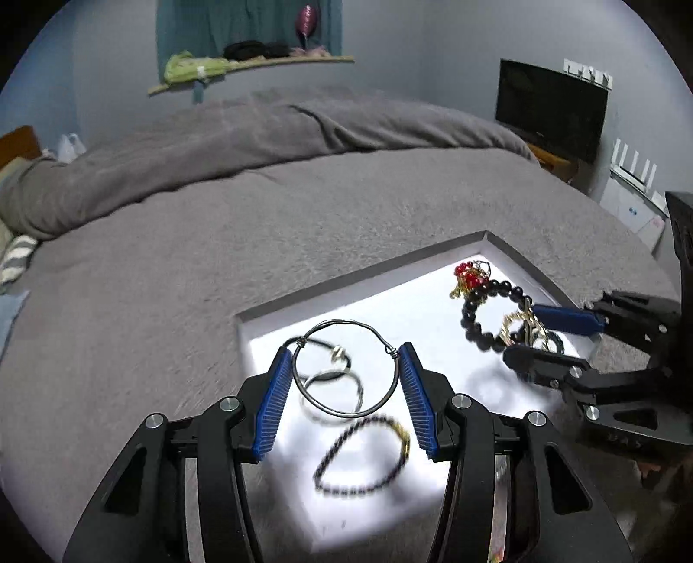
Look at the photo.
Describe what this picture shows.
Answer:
Black gripper jaws with blue pads hold a silver bangle over a shallow tray of bracelets on a grey-covered bed, with another gripper at the right.
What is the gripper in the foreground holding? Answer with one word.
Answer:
Bangle
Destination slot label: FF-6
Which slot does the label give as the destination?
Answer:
The label gives slot FF-6 as the destination.
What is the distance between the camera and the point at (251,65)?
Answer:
138.3 cm.
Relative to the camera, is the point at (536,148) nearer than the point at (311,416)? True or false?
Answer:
False.
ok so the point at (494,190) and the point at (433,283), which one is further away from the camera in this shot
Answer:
The point at (494,190).
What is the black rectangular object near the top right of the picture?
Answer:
It is a flat screen, such as a TV or monitor.
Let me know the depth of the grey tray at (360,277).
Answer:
24.7 cm.
